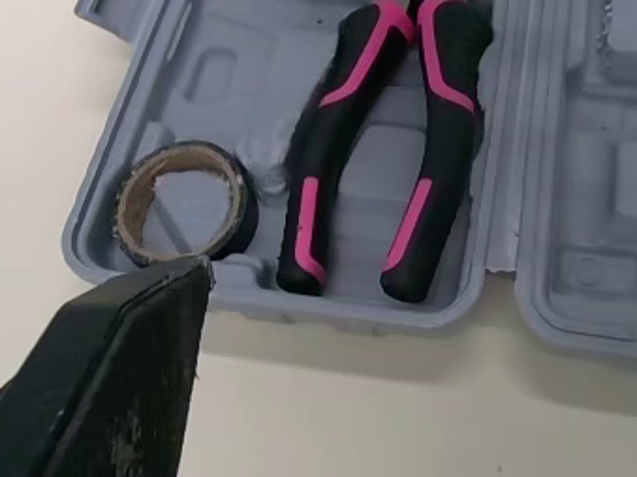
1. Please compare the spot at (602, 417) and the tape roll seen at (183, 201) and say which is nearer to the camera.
the spot at (602, 417)
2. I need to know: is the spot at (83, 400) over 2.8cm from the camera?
yes
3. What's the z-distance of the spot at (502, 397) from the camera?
about 19.4cm
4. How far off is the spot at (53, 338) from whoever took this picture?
about 7.4cm
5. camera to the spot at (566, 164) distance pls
about 20.9cm
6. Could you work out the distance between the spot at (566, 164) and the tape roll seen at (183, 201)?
about 11.4cm
